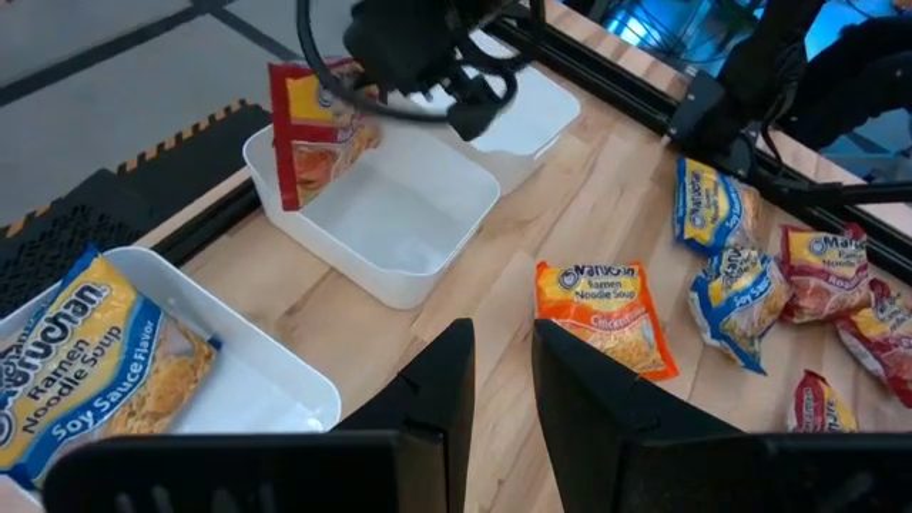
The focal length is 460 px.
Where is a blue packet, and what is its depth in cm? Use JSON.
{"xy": [717, 204], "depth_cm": 55.9}
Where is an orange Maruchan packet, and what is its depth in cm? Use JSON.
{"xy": [593, 298], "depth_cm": 43.0}
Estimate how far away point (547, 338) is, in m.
0.09
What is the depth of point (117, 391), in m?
0.28
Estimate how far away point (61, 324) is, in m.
0.27
